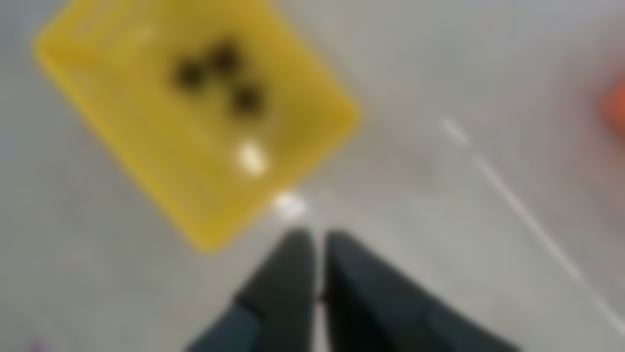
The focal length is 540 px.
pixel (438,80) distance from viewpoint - 328 mm
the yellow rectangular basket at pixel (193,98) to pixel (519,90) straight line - 197 mm
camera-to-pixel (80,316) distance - 358 mm
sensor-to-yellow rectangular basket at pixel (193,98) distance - 335 mm
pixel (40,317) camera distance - 360 mm
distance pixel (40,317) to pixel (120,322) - 58 mm
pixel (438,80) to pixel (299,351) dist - 287 mm
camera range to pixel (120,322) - 356 mm
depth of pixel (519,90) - 325 mm
